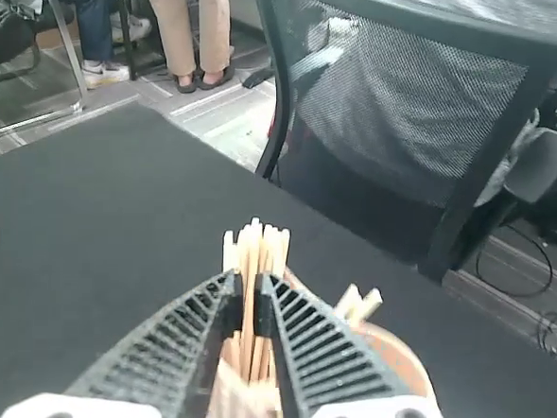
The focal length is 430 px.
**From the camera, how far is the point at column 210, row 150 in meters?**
0.613 meters

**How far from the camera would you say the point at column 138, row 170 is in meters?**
0.579 meters

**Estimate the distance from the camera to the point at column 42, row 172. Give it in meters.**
0.570 meters

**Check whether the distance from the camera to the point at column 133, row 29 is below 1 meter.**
no

